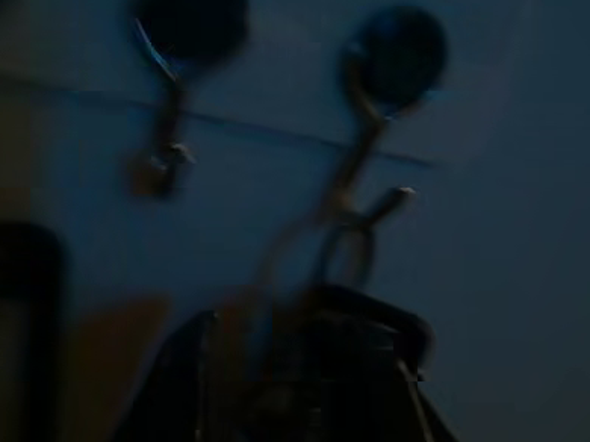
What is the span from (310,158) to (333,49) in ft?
0.069

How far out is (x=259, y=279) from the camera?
125 millimetres

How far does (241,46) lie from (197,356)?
0.056 m

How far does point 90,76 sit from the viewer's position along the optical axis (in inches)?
3.89

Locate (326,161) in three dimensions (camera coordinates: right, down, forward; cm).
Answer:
(0.6, -1.2, 12.2)

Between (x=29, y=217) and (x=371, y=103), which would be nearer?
(x=29, y=217)

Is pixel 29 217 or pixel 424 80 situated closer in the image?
pixel 29 217

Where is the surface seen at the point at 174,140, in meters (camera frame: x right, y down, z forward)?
(-0.022, -0.015, 0.109)

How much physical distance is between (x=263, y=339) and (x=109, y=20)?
0.072 metres

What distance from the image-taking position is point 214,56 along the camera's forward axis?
106 mm

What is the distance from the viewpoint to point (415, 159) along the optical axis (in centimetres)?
13.2

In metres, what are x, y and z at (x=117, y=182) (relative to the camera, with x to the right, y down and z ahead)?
(-0.031, -0.007, 0.102)

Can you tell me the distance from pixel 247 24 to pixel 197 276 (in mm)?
47

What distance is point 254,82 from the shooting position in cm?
11.5

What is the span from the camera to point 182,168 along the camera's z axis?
0.107 metres

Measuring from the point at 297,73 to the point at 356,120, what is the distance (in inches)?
0.61

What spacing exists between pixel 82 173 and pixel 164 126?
1.7 centimetres

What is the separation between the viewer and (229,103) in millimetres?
114

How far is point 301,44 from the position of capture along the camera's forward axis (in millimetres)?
116

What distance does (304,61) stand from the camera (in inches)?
4.63
